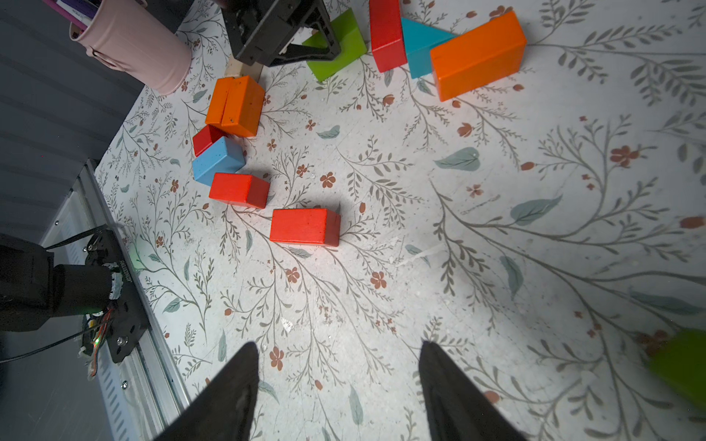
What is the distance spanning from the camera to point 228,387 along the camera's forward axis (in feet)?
0.235

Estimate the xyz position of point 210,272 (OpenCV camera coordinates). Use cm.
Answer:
(-15.7, 6.3, 29.7)

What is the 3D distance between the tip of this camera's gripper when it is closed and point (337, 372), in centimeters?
13.6

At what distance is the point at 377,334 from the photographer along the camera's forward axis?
0.202 metres

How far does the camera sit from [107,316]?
339 millimetres

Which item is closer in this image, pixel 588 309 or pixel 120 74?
pixel 588 309

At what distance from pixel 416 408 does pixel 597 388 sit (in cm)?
10.8

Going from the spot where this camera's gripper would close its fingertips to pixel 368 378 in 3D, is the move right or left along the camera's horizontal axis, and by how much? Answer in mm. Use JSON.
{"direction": "right", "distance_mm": 21}

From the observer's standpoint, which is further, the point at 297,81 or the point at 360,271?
the point at 297,81

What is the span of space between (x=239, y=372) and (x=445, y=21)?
0.296 metres

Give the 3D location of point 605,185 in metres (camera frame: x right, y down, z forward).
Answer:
(0.172, -0.018, 0.161)

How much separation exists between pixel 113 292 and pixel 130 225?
0.325ft

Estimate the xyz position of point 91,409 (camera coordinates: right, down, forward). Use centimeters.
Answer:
(-34.2, 24.7, 33.8)

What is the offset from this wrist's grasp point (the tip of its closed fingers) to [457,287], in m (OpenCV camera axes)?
(0.086, -0.001, 0.090)

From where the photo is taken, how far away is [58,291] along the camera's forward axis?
30.6cm

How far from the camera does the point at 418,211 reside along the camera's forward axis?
20.8 cm

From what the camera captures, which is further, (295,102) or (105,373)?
(105,373)

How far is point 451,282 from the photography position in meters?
0.187

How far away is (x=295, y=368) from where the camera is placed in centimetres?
22.7

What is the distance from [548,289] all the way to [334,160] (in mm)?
196

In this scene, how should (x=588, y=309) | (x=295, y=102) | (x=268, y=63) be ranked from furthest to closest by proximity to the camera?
1. (x=295, y=102)
2. (x=268, y=63)
3. (x=588, y=309)

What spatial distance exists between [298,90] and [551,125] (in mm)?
246

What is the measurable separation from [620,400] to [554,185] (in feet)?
0.400

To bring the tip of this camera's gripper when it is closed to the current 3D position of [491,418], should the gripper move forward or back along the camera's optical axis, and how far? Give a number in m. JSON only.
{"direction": "back", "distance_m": 0.035}

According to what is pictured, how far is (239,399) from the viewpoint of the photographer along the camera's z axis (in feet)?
0.260

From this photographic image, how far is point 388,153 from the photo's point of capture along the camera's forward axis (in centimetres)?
23.0

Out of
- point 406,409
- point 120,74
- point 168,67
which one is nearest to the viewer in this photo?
point 406,409
